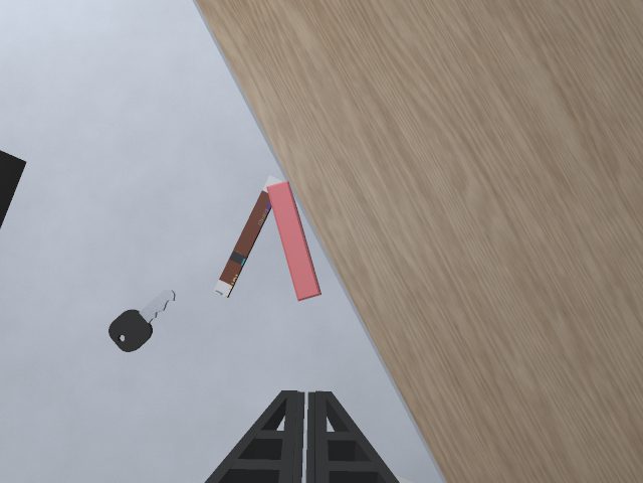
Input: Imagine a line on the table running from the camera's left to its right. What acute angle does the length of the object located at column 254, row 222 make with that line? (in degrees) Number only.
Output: 65
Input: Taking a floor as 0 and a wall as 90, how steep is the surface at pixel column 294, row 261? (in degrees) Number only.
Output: 1
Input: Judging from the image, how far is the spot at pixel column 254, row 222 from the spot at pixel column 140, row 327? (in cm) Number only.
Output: 8
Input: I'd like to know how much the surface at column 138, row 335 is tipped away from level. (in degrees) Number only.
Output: 0
